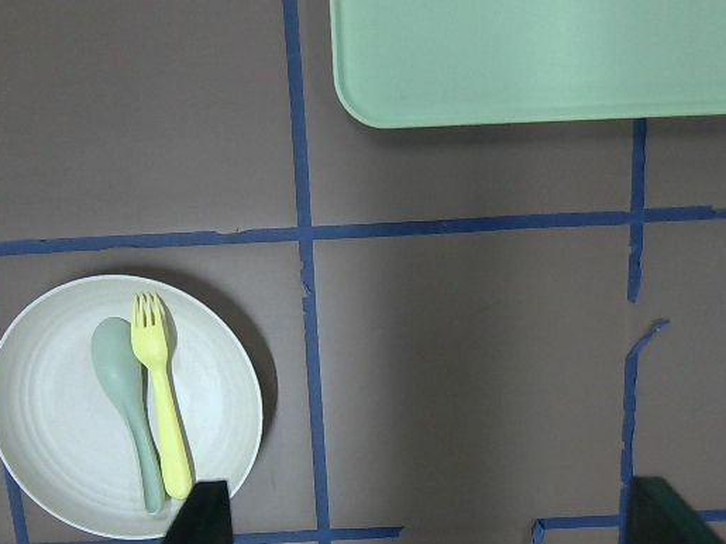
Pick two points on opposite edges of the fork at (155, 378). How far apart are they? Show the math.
Actual size ≈ 15.4 cm
Edge pixels: (141, 293), (176, 497)
Apparent size = √((176 − 141)² + (497 − 293)²) = 207 px
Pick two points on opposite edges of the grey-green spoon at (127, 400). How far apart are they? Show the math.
Actual size ≈ 14.8 cm
Edge pixels: (104, 321), (160, 510)
Apparent size = √((160 − 104)² + (510 − 321)²) = 197 px
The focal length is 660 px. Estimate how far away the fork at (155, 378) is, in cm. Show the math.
Depth = focal length × actual size ÷ apparent size = 660 × 15.4 ÷ 207 = 49.1 cm
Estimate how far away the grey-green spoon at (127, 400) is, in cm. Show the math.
Depth = focal length × actual size ÷ apparent size = 660 × 14.8 ÷ 197 = 49.6 cm
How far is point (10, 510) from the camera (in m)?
0.514
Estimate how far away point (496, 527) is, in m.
0.518
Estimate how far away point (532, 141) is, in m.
0.456
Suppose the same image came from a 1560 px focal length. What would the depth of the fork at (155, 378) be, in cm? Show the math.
Depth = focal length × actual size ÷ apparent size = 1560 × 15.4 ÷ 207 = 116.1 cm
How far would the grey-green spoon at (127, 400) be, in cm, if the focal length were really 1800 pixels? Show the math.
Depth = focal length × actual size ÷ apparent size = 1800 × 14.8 ÷ 197 = 135.2 cm
